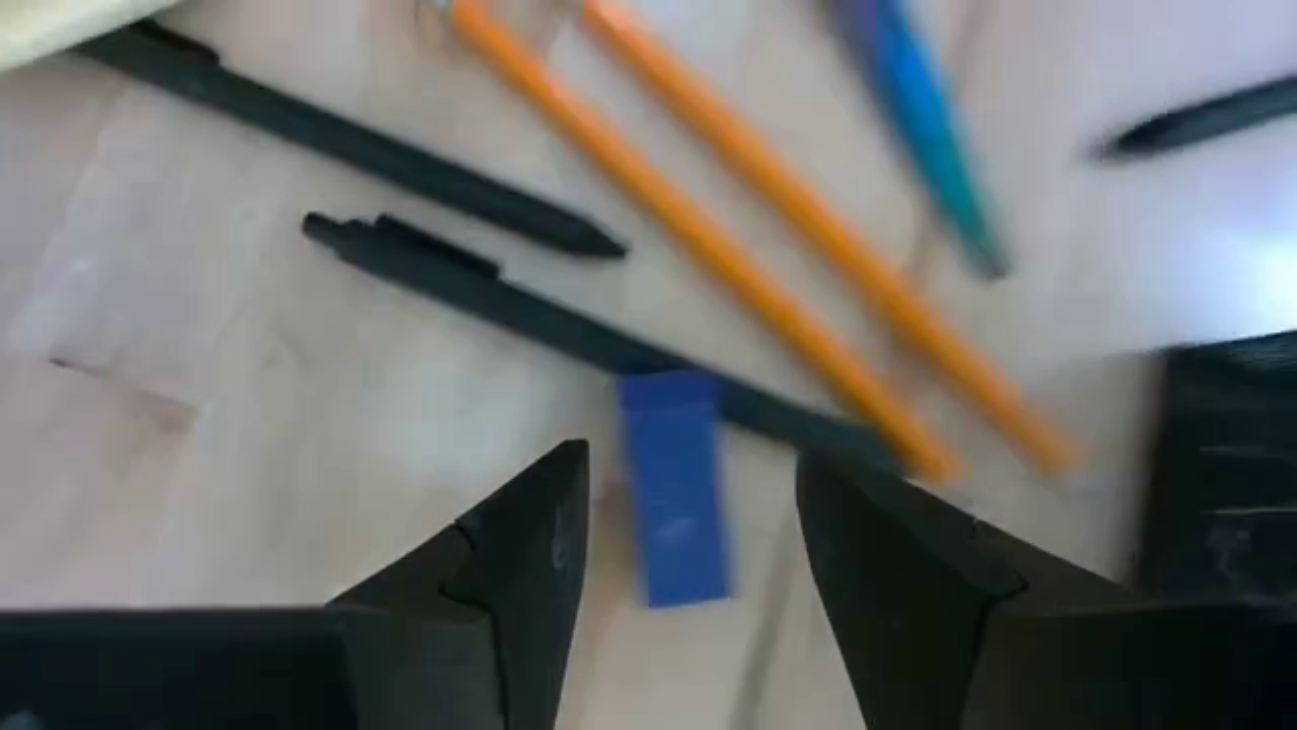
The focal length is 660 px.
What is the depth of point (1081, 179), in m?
0.170
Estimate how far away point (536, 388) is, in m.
0.149
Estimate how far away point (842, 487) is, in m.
0.090
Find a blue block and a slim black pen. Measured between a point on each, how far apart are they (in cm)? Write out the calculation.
Blue block: at (669, 402), depth ≈ 13.6 cm
Slim black pen: at (159, 57), depth ≈ 14.3 cm
Offset across the image ≈ 13.4 cm
Depth offset = 14.3 − 13.6 = 0.7 cm
Straight-line distance = √(offset across the image² + depth offset²) = √(13.4² + 0.7²) = 13.4 cm
